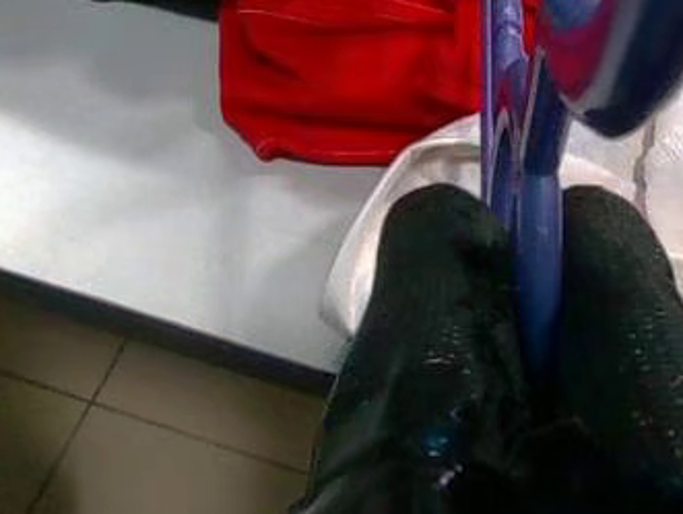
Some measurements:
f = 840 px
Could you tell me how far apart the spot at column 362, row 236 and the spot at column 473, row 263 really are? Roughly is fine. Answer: approximately 6 inches
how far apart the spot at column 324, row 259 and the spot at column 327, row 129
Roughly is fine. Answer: approximately 2 inches
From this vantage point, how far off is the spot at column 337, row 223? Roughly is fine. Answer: approximately 10 inches
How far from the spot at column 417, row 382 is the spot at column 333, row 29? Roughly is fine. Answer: approximately 9 inches
